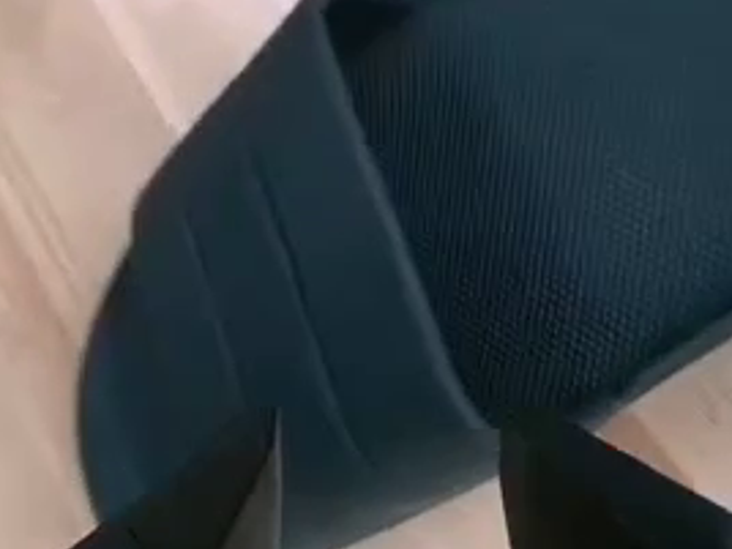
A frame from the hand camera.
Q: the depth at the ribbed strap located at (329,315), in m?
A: Around 0.144m.
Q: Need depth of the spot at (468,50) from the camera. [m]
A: Around 0.162m.
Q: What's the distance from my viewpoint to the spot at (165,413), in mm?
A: Around 178mm.
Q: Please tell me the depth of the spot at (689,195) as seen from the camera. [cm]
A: Around 15.0cm.
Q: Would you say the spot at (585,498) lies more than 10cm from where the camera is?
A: No.
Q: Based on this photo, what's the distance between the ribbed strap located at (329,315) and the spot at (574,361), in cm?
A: Around 4.3cm.
